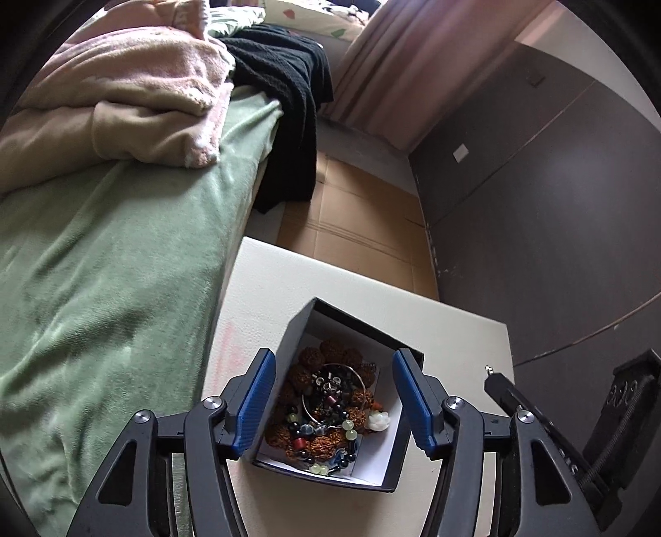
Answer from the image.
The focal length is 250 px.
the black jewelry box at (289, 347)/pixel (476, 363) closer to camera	The black jewelry box at (289, 347)
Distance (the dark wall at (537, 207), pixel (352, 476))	36.0 inches
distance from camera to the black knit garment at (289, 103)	16.0 inches
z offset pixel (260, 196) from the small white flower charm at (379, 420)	21.0 inches
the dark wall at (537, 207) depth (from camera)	24.3 inches
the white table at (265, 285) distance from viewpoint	8.6 inches
